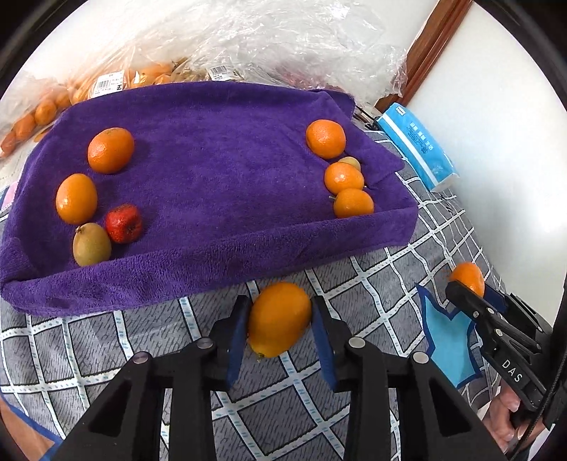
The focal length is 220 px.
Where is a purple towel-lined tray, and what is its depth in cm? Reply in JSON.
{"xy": [220, 159], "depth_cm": 16.8}
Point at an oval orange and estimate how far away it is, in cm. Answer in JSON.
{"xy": [279, 321], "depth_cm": 9.7}
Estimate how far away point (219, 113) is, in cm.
20.2
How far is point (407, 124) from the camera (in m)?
0.26
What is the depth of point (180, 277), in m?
0.10
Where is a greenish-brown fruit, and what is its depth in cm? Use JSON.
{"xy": [91, 244], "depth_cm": 8.5}
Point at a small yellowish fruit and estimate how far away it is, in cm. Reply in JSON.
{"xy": [350, 162], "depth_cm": 19.1}
